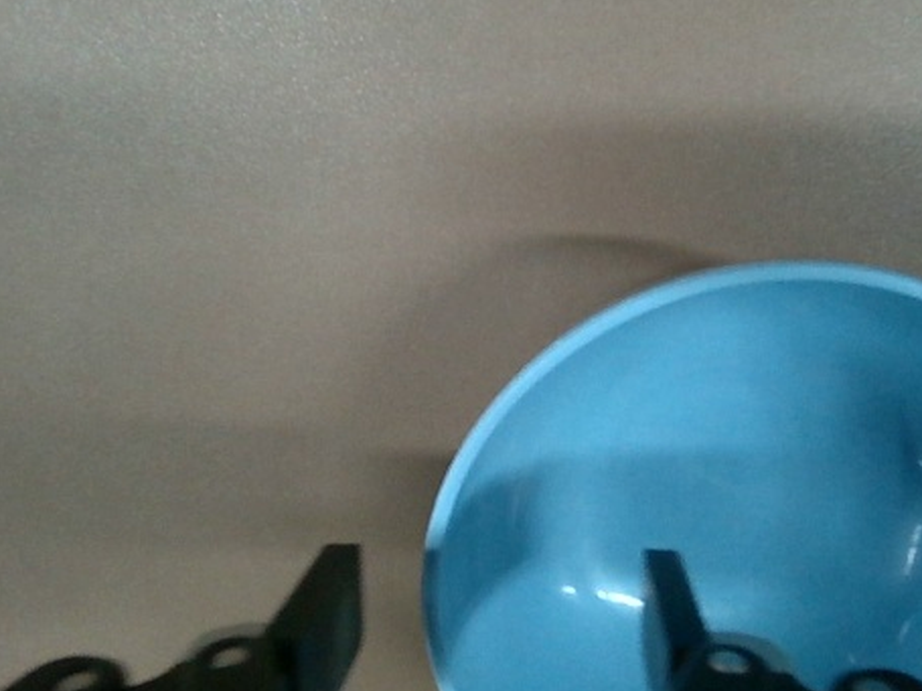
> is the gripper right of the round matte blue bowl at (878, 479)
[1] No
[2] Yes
1
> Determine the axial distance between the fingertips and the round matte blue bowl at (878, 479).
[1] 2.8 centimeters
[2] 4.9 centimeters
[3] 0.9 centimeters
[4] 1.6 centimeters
1
